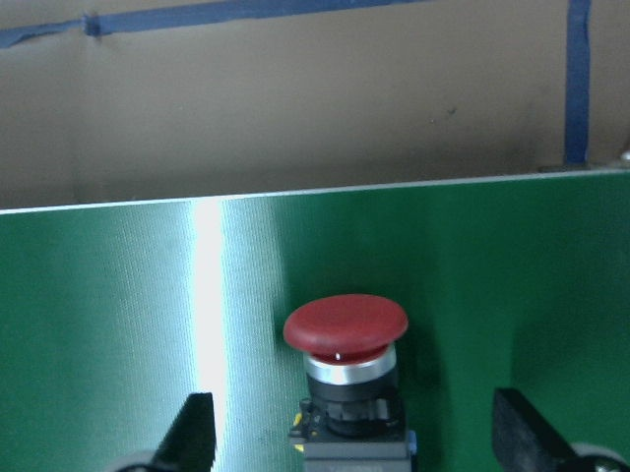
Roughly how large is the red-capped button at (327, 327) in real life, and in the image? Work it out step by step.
True span ≈ 4.0 cm
Opposite edges: (284, 327), (407, 327)
Span in pixels = 407 − 284 = 123 px
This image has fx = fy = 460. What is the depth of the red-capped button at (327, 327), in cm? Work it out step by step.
Distance = focal length × true span ÷ span in pixels = 460 × 4.0 ÷ 123 = 15.0 cm
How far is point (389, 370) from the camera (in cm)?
14.7
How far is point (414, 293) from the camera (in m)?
0.161
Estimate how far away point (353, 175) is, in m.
0.229
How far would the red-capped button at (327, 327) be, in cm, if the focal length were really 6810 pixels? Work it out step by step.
Distance = focal length × true span ÷ span in pixels = 6810 × 4.0 ÷ 123 = 221.5 cm
